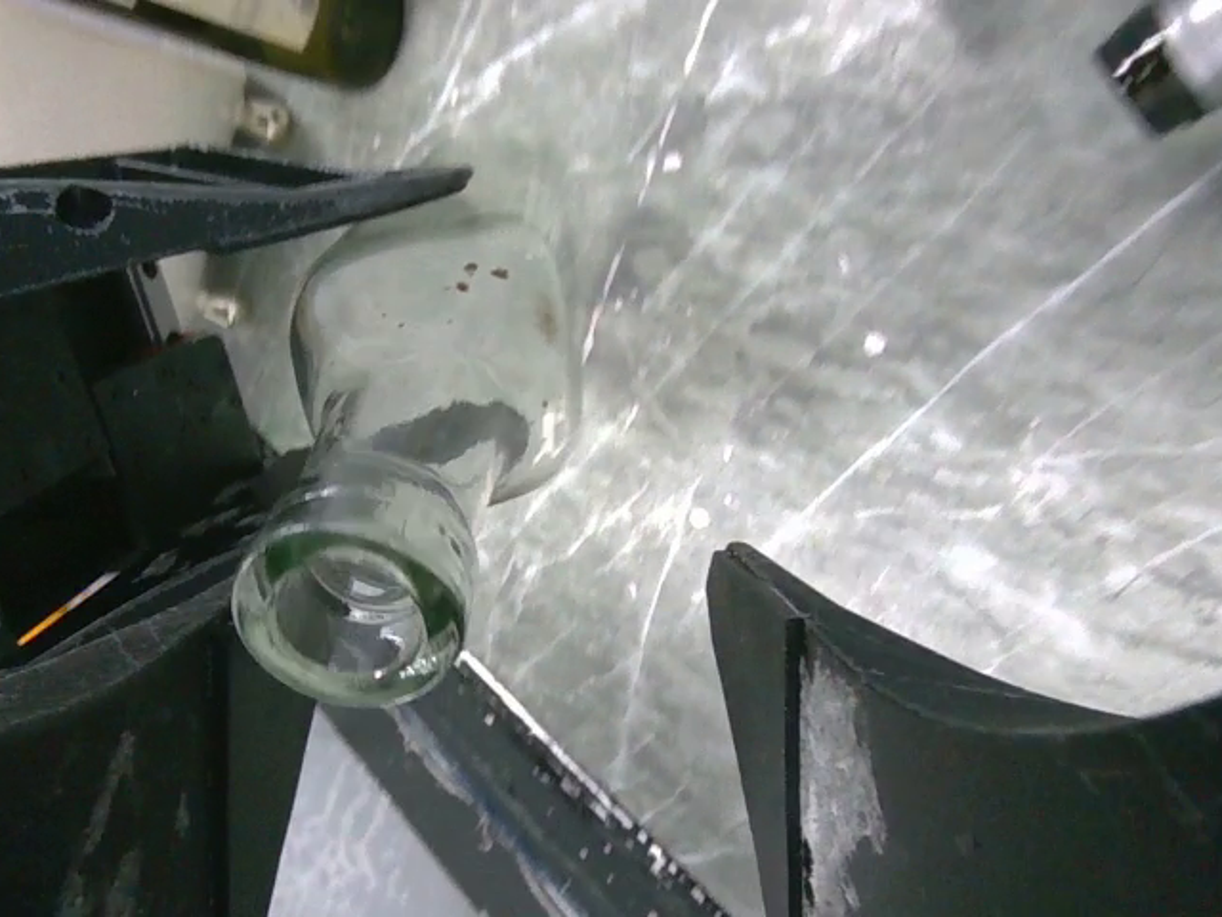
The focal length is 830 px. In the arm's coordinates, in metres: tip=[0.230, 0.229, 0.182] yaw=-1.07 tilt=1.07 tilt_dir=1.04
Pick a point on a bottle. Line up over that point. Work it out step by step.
Bottle: at (329, 581)
Spot straight below the gripper: (893, 503)
Error right in the picture ~ 0.017 m, ignoring height (the point only appears left of the landing spot because of the viewpoint)
Error up in the picture ~ 0.003 m
Picture right, in the arm's axes = (cos(yaw), sin(yaw)) = (cos(-1.07), sin(-1.07)) = (0.480, -0.877)
Picture up, in the arm's axes = (-sin(yaw), cos(yaw)) = (0.877, 0.480)
Move = error right * picture right + error up * picture up = 0.017 * (0.480, -0.877) + 0.003 * (0.877, 0.480) = (0.011, -0.013) m
New position = tip + move = (0.230, 0.229) + (0.011, -0.013) = (0.241, 0.216) m
Distance to move = sqrt(0.011**2 + (-0.013)**2) = 0.017 m
Lined up already (within 0.02 m)? 0.017 < 0.02, so yes
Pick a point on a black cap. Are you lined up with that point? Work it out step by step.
Black cap: at (1133, 56)
Spot straight below the gripper: (893, 503)
Error right in the picture ~ 0.074 m
Error up in the picture ~ 0.108 m
Picture right, in the arm's axes = (cos(yaw), sin(yaw)) = (cos(-1.07), sin(-1.07)) = (0.480, -0.877)
Picture up, in the arm's axes = (-sin(yaw), cos(yaw)) = (0.877, 0.480)
Move = error right * picture right + error up * picture up = 0.074 * (0.480, -0.877) + 0.108 * (0.877, 0.480) = (0.130, -0.013) m
New position = tip + move = (0.230, 0.229) + (0.130, -0.013) = (0.360, 0.216) m
Distance to move = sqrt(0.130**2 + (-0.013)**2) = 0.131 m
Lined up (within 0.02 m)? 0.131 >= 0.02, so no
